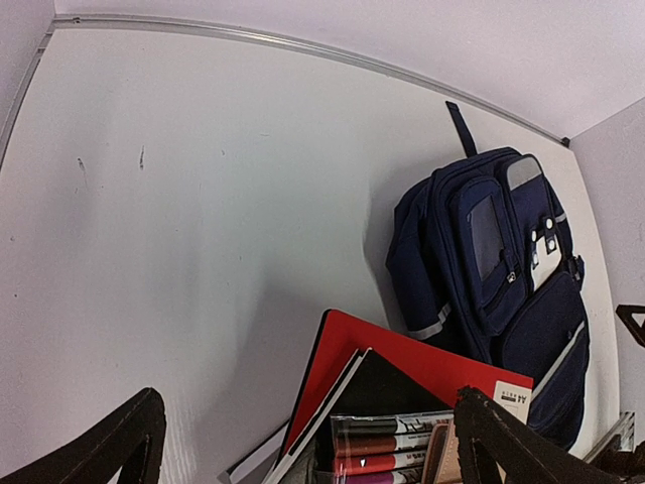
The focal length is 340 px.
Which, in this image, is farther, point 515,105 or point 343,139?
point 515,105

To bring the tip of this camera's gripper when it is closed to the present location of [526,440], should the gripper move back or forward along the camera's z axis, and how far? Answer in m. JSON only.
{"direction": "back", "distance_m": 0.033}

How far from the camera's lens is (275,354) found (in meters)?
0.297

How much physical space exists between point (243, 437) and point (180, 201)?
0.222 meters

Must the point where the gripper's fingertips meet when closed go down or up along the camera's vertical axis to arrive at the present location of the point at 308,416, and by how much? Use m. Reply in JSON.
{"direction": "down", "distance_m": 0.069}

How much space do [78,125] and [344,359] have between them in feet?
1.093

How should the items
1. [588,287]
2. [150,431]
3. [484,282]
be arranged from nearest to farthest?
[150,431] < [484,282] < [588,287]

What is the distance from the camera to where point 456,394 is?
248 millimetres

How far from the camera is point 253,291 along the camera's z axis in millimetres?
306

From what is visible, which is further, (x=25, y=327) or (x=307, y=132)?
(x=307, y=132)

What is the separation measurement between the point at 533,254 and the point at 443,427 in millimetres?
320

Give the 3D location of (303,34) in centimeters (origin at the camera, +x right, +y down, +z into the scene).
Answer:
(-1.5, -29.2, 44.2)

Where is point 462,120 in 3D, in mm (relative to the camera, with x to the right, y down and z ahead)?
(249, -193, 518)

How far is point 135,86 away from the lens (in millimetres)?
318

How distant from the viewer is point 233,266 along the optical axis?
0.306 metres

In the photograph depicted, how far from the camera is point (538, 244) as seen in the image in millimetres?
418

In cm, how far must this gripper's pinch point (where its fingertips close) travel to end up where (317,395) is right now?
13.3

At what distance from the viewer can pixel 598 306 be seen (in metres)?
0.569

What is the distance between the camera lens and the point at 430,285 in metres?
0.325

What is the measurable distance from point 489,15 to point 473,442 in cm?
55.5

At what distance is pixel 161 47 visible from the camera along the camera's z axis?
0.344 m

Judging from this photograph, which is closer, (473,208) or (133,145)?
(133,145)

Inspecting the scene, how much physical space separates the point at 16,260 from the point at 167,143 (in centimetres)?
18.7

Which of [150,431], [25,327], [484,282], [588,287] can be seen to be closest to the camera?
[150,431]

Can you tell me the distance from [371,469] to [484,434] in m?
0.134

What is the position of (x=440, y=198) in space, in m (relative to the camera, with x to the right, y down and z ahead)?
(0.130, -0.038, 0.334)

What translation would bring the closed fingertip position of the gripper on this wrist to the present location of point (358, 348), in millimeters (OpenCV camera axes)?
(31, 28, 141)
